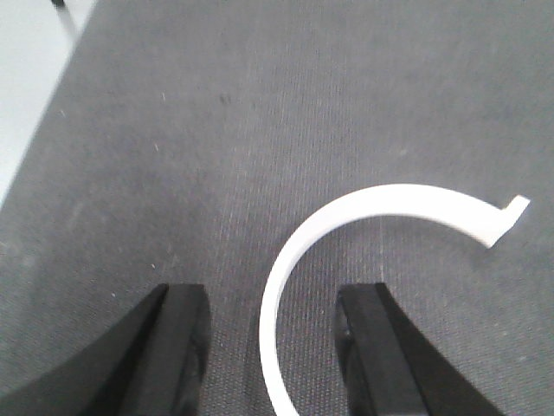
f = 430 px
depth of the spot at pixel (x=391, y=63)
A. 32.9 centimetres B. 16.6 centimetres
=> A
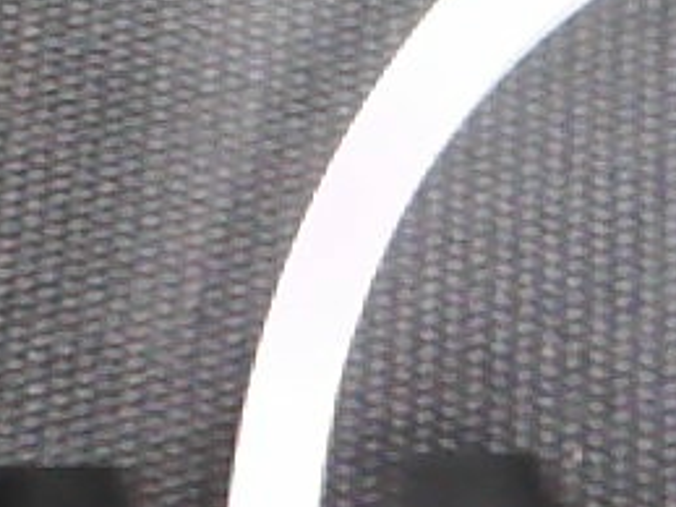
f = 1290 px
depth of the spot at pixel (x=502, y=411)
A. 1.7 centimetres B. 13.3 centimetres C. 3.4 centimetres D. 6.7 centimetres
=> B
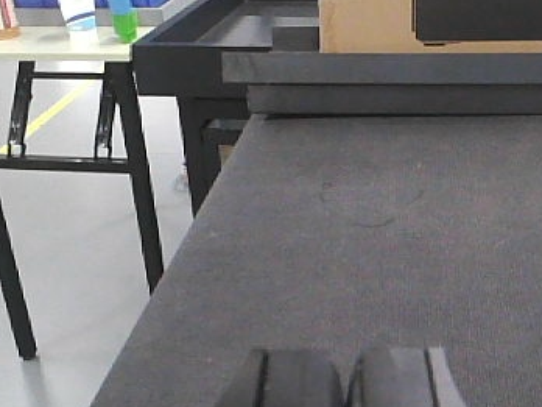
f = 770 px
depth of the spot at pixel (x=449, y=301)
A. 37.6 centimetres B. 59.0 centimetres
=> B
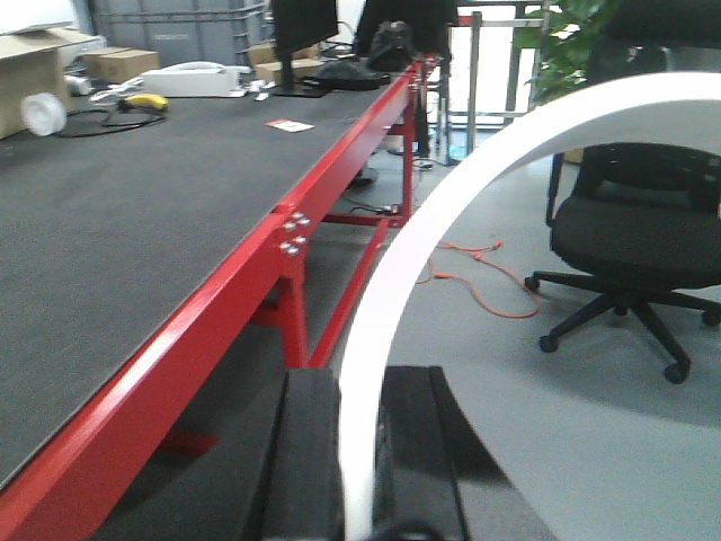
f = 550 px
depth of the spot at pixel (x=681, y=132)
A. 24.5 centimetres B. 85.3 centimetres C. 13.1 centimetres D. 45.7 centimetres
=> C
